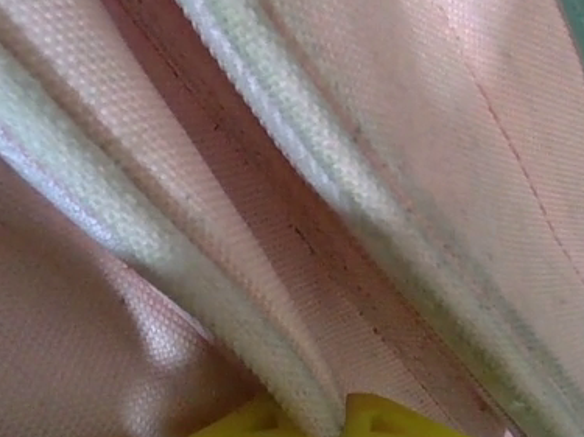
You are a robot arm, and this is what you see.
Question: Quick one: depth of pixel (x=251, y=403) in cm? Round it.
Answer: 8

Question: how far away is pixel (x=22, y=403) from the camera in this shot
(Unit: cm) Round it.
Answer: 7

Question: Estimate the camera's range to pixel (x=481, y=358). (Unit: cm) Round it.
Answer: 9

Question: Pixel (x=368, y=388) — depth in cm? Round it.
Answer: 9

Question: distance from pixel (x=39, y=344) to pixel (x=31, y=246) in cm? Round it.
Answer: 1

